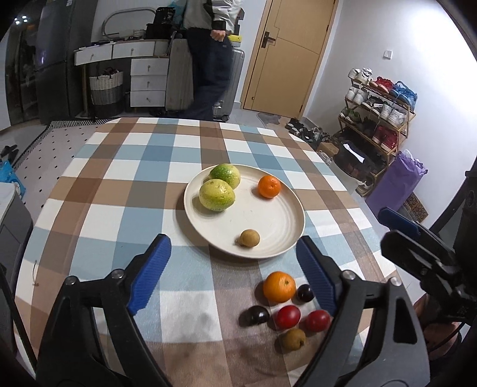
[request] How far into the scene is the small brown fruit near x=295, y=333, counting from the camera? Roughly is fine.
[reply] 144 millimetres
[request] How far into the scene is the green fruit near x=216, y=194, counting from the camera? Roughly is fine.
[reply] 255 millimetres
[request] How far into the scene is the white plate, counting from the camera? Roughly is fine.
[reply] 304 millimetres
